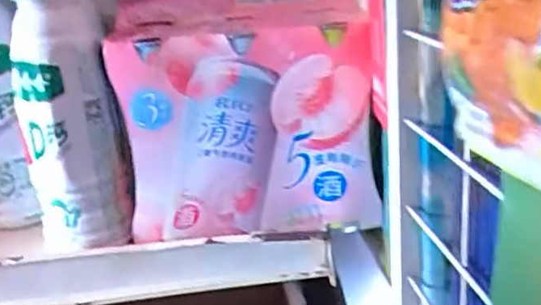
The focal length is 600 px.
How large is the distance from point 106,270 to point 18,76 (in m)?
0.140

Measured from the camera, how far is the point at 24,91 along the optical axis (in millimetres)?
370

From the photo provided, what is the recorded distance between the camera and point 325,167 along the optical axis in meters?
0.398

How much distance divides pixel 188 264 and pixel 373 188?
0.135 m

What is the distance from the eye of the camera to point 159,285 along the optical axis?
416 mm

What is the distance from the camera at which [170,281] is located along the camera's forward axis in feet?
1.358

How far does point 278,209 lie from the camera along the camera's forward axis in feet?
1.344

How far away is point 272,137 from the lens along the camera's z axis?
0.388 m

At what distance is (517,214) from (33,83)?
285 millimetres

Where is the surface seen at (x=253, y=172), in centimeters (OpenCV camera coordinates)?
(-1.1, 1.3, 39.5)

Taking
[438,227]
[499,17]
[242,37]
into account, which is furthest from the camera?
[242,37]

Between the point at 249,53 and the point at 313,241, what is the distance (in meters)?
0.135

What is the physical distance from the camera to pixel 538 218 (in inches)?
7.55

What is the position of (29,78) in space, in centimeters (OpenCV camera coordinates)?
(-14.6, -4.5, 36.5)

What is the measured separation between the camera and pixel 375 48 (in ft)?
1.262

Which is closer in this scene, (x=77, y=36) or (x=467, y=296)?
(x=467, y=296)

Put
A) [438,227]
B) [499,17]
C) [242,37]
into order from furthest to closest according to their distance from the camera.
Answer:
[242,37], [438,227], [499,17]

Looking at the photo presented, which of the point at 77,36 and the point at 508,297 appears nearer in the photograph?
the point at 508,297

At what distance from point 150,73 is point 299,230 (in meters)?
0.147

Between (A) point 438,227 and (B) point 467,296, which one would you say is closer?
(B) point 467,296

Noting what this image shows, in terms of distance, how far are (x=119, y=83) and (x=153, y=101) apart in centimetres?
2.4

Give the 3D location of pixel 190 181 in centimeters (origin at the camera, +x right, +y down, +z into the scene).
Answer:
(-5.2, 1.9, 39.6)

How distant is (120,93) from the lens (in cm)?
37.4
